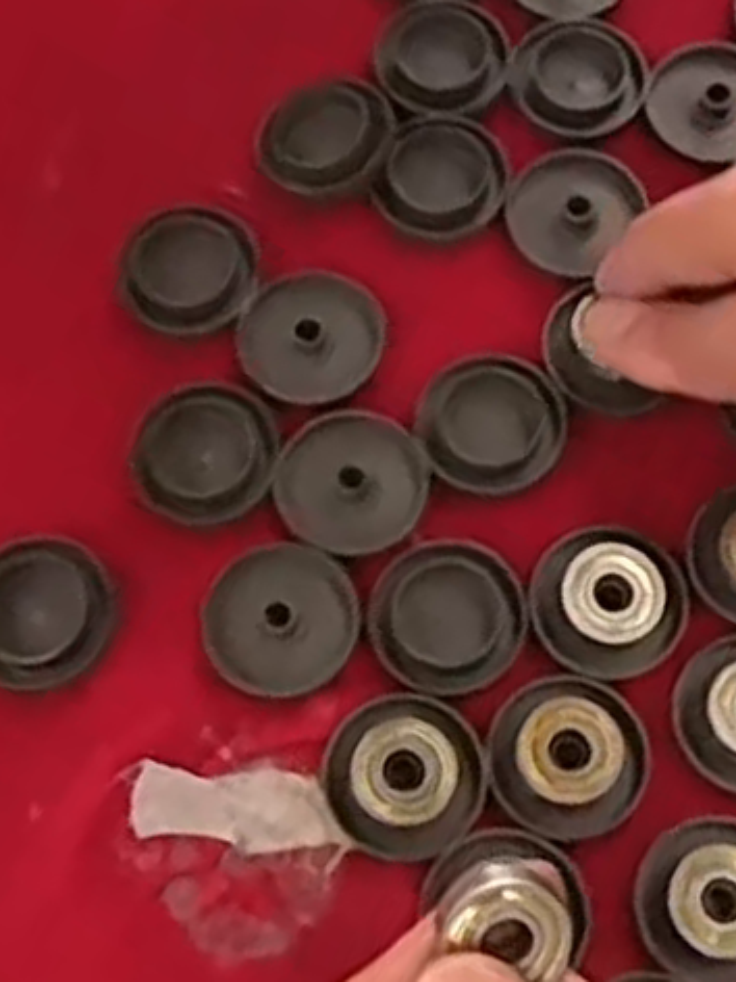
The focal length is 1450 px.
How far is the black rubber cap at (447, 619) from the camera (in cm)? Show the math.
Edge pixels: (366, 621), (527, 622)
Physical size ≈ 3.4 cm
Apparent size = √((527 - 366)² + (622 - 621)²) = 161 px
Depth = focal length × physical size / apparent size = 1450 × 3.4 / 161 = 30.6 cm
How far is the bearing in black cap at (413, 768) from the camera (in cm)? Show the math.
Edge pixels: (403, 693), (403, 863)
Physical size ≈ 3.5 cm
Apparent size = 863 - 693 = 170 px
Depth = focal length × physical size / apparent size = 1450 × 3.5 / 170 = 29.9 cm
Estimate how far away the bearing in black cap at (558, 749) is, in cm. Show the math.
Edge pixels: (568, 674), (568, 843)
Physical size ≈ 3.4 cm
Apparent size = 843 - 674 = 169 px
Depth = focal length × physical size / apparent size = 1450 × 3.4 / 169 = 29.2 cm
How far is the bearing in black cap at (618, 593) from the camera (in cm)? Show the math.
Edge pixels: (528, 603), (690, 603)
Physical size ≈ 3.4 cm
Apparent size = 690 - 528 = 162 px
Depth = focal length × physical size / apparent size = 1450 × 3.4 / 162 = 30.4 cm
